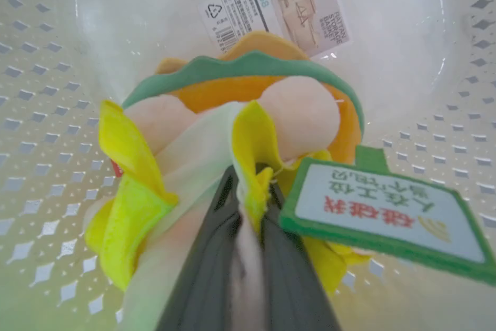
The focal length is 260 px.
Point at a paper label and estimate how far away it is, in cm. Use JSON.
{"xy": [285, 4], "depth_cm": 16.9}
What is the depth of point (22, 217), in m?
0.11
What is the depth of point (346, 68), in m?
0.18
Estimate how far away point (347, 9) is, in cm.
17.0
